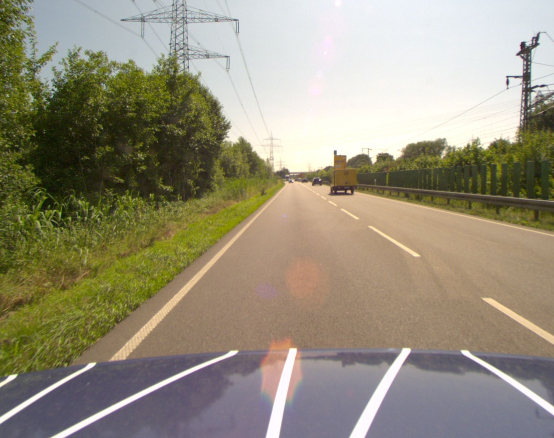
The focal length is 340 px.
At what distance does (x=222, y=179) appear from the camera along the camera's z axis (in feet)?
97.9

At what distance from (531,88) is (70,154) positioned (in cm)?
2825

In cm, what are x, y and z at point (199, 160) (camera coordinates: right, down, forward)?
(-494, -382, 2175)

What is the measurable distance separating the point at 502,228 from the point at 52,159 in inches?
605

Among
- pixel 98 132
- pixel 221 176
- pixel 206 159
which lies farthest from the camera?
pixel 221 176

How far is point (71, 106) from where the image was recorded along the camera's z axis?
1088 cm

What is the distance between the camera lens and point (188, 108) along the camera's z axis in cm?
1674

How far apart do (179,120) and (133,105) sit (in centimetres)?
379

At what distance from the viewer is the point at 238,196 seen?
2489cm

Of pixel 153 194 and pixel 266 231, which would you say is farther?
pixel 153 194

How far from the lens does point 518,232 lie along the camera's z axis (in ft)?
29.9

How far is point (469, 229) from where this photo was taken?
985 centimetres

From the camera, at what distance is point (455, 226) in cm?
1053

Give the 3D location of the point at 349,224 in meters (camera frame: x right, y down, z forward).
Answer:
(2.57, 0.17, 11.73)

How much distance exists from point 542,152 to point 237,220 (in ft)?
46.8

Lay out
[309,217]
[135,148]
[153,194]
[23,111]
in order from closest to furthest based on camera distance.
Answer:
[23,111], [135,148], [309,217], [153,194]

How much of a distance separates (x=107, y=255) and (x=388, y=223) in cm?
863

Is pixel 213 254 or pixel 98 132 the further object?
pixel 98 132

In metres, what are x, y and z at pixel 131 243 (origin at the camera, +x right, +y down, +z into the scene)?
(-4.01, 0.63, 9.69)

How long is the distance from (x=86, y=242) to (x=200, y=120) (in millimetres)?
11292

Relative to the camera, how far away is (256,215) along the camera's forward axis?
1544 centimetres

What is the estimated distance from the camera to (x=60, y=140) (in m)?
12.1

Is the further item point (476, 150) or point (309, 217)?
point (476, 150)
